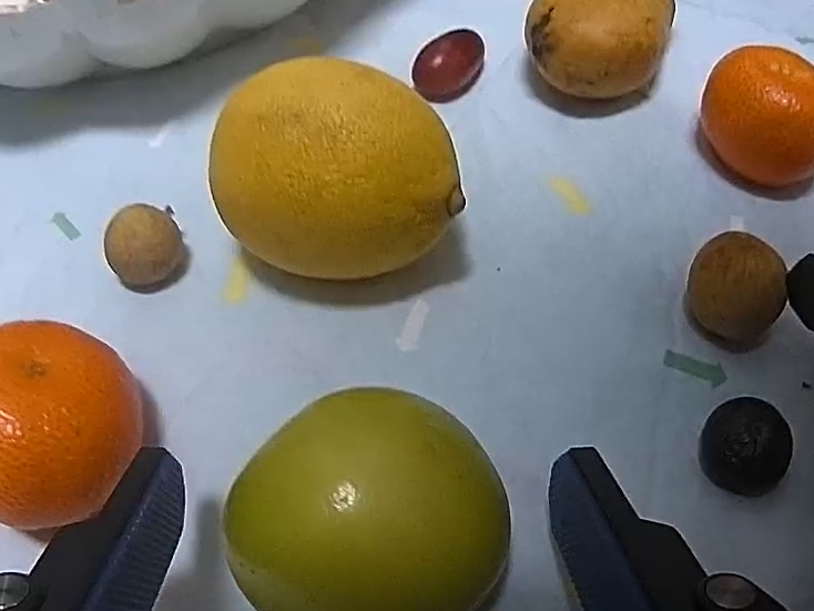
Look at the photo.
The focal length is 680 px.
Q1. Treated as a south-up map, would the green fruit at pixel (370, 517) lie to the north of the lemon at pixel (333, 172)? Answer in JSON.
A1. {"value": "yes"}

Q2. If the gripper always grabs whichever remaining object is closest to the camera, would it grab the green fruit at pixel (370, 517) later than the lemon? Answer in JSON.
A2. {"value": "no"}

